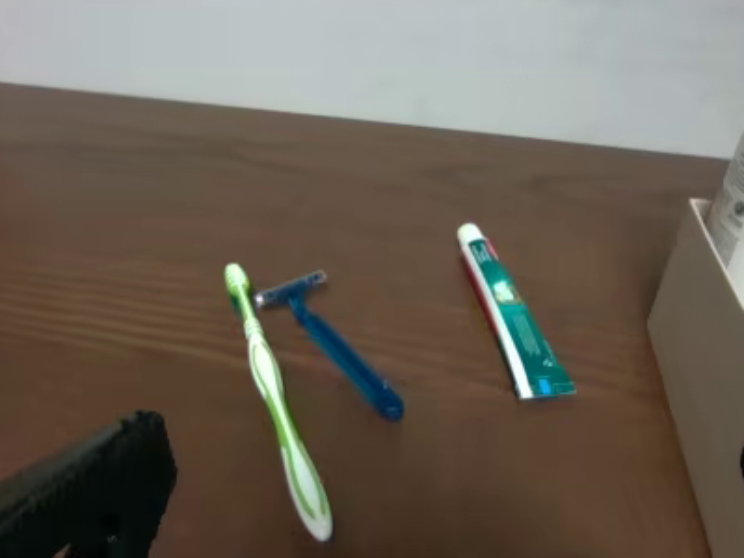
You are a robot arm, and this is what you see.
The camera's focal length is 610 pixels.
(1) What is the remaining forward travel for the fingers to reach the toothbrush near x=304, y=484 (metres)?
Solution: 0.110 m
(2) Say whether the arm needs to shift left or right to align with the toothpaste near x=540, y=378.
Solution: right
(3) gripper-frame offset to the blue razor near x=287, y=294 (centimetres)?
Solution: 9.5 cm left / 12.9 cm down / 24.2 cm forward
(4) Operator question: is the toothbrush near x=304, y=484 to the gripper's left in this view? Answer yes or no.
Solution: yes
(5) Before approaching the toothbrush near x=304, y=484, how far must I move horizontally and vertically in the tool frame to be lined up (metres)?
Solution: 0.059 m left / 0.139 m down
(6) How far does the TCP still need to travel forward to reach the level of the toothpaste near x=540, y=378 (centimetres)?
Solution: 18.3 cm
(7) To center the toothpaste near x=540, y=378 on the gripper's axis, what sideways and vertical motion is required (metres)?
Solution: 0.052 m right / 0.144 m down
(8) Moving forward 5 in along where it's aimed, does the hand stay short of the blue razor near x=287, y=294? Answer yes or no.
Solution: yes
